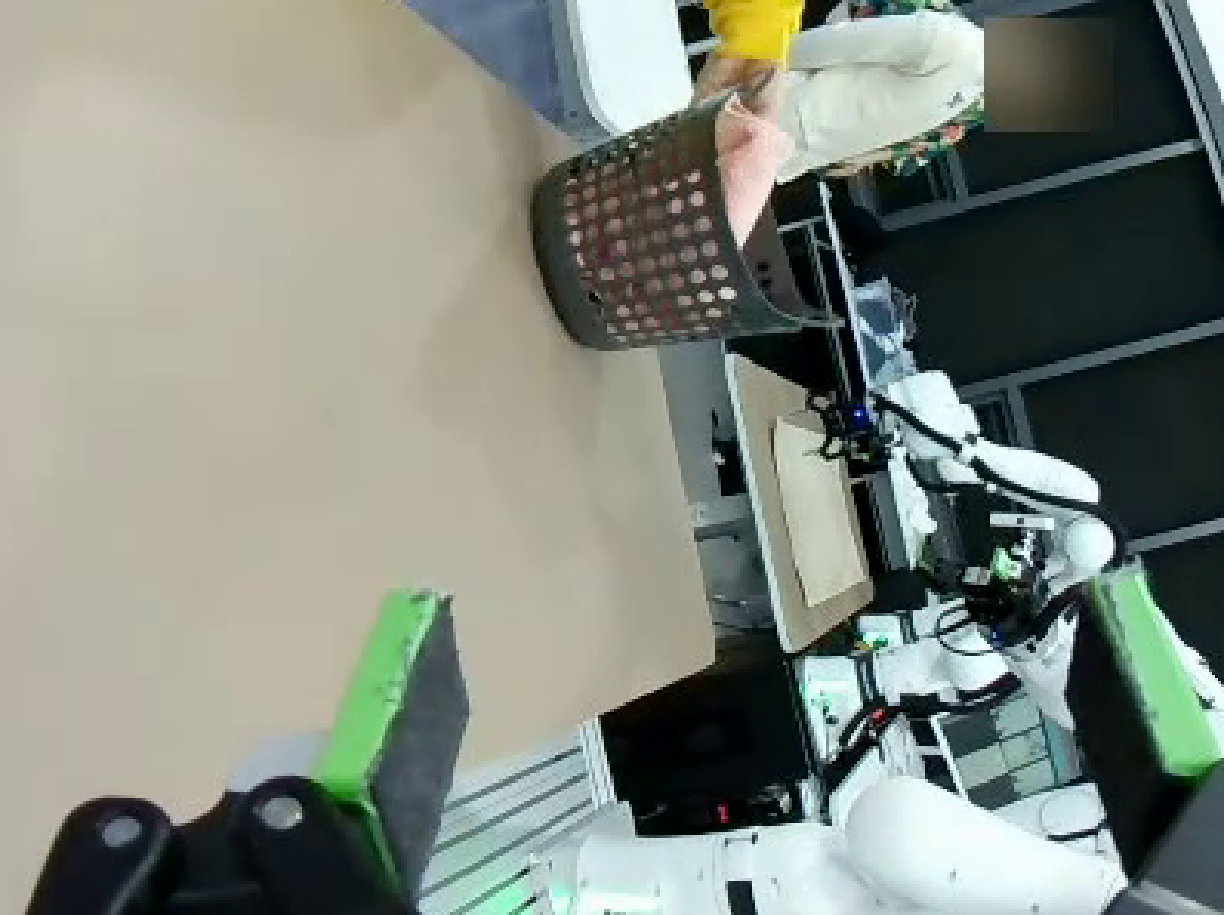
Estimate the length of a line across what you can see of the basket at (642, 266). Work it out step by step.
Physical size: about 19.9 cm
Opposite edges: (611, 144), (697, 338)
Apparent size = sqrt((697 - 611)^2 + (338 - 144)^2) = 212 px
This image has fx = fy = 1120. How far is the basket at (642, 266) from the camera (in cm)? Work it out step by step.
Distance from the camera = focal length * physical size / apparent size = 1120 * 19.9 / 212 = 105.1 cm
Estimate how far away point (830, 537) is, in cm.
252.9
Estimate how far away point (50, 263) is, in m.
0.429
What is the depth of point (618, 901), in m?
0.970
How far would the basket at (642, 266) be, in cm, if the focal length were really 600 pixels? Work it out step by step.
Distance from the camera = focal length * physical size / apparent size = 600 * 19.9 / 212 = 56.3 cm
